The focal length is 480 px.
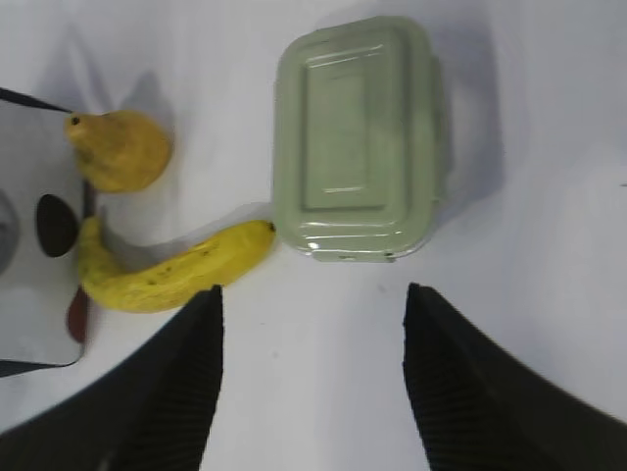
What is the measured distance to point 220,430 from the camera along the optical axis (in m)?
0.363

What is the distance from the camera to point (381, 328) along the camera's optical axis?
31.9 cm

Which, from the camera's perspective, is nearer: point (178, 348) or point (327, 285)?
point (178, 348)

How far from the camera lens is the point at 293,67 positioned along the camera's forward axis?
11.85 inches

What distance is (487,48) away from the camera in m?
0.316

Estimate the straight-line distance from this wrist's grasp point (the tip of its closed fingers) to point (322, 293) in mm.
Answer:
221

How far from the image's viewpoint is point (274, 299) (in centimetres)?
35.6

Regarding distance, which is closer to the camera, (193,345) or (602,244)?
(193,345)

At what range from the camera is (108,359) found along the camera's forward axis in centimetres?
42.0

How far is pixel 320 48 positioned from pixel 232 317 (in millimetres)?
206

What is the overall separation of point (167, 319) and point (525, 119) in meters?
0.307

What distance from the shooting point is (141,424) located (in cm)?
6.7

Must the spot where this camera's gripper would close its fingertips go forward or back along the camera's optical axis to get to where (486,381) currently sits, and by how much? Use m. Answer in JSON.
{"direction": "back", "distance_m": 0.044}

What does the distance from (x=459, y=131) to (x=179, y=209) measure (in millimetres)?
233

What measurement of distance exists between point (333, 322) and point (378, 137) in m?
0.135

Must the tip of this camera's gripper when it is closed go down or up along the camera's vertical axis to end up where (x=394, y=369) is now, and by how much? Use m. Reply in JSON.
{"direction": "down", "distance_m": 0.072}

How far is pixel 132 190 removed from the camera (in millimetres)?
397

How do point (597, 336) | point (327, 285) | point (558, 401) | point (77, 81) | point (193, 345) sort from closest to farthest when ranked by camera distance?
point (558, 401) < point (193, 345) < point (597, 336) < point (327, 285) < point (77, 81)

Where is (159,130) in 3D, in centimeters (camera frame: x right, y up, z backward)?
(-13.1, 7.3, -40.4)

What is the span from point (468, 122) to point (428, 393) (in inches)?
9.73

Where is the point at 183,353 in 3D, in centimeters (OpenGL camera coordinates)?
(-2.4, -2.5, -8.8)

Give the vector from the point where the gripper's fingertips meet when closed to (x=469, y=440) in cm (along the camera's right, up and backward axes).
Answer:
(2.6, -1.0, 4.4)

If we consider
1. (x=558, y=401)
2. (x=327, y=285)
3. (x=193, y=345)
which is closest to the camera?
(x=558, y=401)

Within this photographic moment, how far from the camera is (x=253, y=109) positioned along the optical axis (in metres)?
0.386

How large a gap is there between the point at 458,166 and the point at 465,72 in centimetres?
6.3

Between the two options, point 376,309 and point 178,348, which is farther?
point 376,309

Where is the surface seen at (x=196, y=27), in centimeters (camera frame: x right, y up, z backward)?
(-10.4, 16.5, -42.2)
